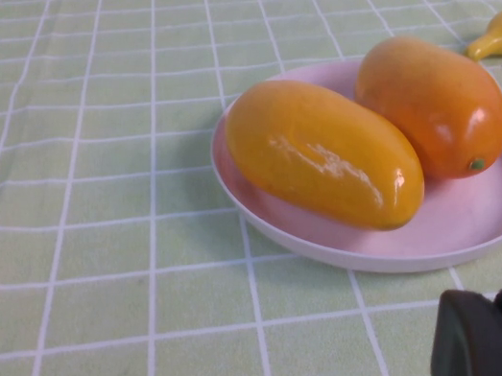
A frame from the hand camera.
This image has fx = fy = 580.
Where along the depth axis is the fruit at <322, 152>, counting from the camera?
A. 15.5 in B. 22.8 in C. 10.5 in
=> C. 10.5 in
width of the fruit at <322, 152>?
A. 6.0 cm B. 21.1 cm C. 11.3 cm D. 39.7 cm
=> A. 6.0 cm
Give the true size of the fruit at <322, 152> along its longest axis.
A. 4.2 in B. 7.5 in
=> A. 4.2 in
